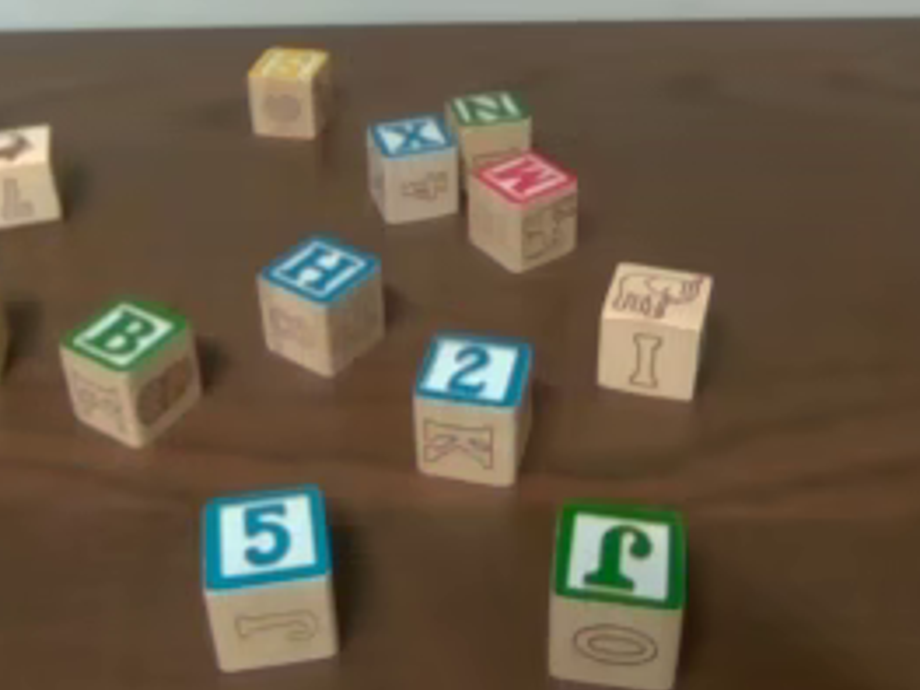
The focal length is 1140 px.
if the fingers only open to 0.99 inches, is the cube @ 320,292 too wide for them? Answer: Yes.
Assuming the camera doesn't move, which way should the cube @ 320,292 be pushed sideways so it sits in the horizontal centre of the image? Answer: right
